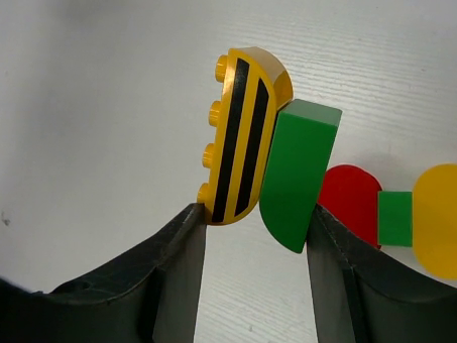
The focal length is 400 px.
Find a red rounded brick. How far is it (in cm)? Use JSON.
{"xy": [349, 196], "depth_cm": 23.9}
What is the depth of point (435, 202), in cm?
21.9
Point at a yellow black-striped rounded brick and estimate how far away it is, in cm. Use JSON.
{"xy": [243, 134], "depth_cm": 13.0}
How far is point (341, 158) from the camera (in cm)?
27.5
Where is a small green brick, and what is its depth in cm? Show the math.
Position in the image: (394, 218)
Edges: (394, 192), (394, 245)
Apparent size = 245 - 192 = 53 px
Actual size: about 3.0 cm
Distance = focal length * actual size / apparent size = 400 * 3.0 / 53 = 22.6 cm
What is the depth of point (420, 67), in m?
0.26
